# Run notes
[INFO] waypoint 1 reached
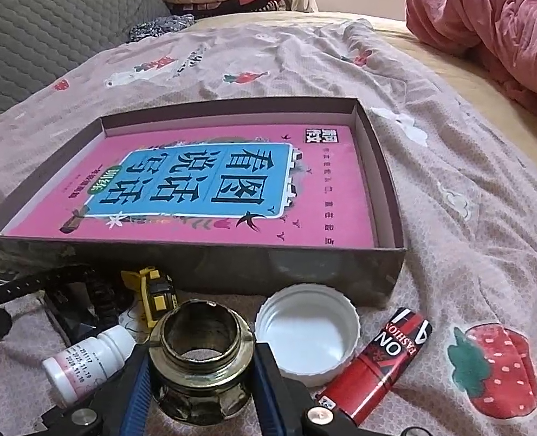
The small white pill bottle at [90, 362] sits 124 mm from the camera.
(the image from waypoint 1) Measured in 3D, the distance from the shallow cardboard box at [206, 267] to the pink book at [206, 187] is 103 mm.
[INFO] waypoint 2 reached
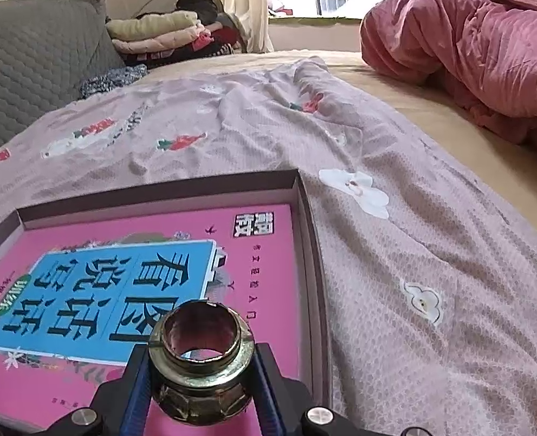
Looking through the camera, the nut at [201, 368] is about 93 mm away.
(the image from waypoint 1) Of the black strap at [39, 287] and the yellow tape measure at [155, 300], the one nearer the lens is the yellow tape measure.
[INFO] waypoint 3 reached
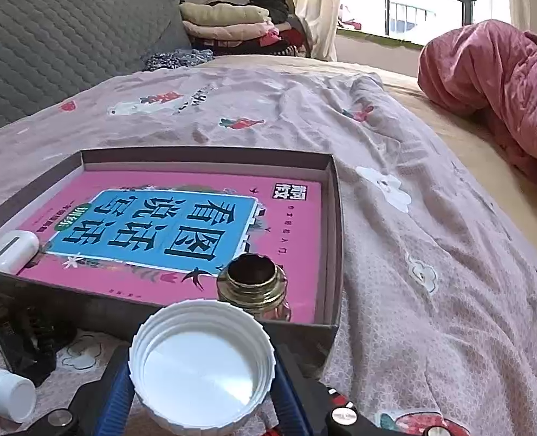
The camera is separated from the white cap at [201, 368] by 106 mm.
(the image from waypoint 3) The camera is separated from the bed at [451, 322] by 204 mm.
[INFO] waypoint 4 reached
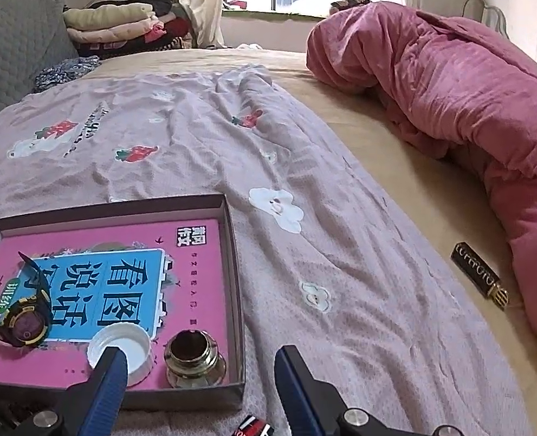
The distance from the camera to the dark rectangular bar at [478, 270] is 344 mm.
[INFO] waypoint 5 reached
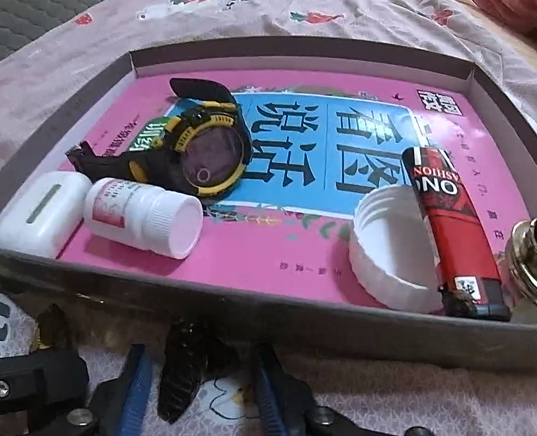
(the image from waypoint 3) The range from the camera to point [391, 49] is 2500 mm.
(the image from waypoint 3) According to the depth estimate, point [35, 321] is 163 mm from the camera.
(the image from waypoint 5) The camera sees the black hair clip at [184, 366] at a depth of 99 mm.
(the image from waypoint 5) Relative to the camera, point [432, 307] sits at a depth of 102 mm.
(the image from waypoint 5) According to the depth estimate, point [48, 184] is 145 mm from the camera.
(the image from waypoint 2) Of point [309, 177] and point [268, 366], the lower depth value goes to point [268, 366].
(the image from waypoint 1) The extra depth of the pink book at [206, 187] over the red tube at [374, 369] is 122 mm.
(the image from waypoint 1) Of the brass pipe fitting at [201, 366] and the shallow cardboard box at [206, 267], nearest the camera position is the brass pipe fitting.
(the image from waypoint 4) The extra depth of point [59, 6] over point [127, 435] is 1131 mm.
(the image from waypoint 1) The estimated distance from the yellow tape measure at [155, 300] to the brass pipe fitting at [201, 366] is 65 mm.
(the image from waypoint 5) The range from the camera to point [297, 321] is 92 mm.
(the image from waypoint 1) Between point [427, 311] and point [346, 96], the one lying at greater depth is point [346, 96].
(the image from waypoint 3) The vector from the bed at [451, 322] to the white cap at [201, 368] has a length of 185 mm.
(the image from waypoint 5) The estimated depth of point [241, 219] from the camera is 145 mm.
